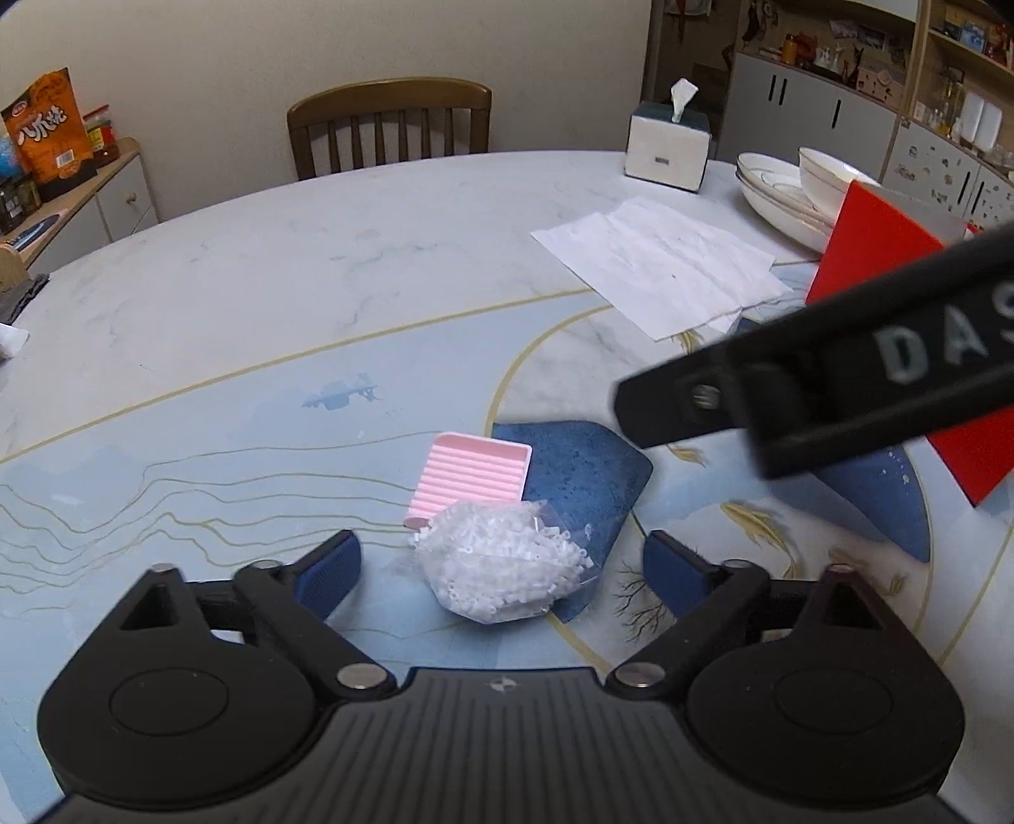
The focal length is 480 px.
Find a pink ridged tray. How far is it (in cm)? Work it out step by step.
Location: (472, 473)
Opposite edges: (420, 477), (522, 496)
Span in pixels = √((522 - 420)² + (496 - 477)²) = 104 px
True span ≈ 4.3 cm
Distance from the camera = focal length × true span / span in pixels = 480 × 4.3 / 104 = 19.8 cm
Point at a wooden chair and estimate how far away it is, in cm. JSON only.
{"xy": [391, 96], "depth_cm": 85.4}
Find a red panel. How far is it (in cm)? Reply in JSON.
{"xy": [888, 253], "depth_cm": 22.2}
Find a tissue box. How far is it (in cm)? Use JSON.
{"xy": [666, 148], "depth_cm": 42.3}
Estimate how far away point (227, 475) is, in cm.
19.0
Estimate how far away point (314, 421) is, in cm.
21.3
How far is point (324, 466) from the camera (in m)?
0.196
